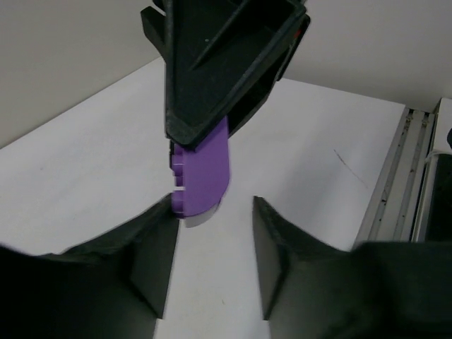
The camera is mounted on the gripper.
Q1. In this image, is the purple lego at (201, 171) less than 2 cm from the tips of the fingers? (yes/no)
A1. no

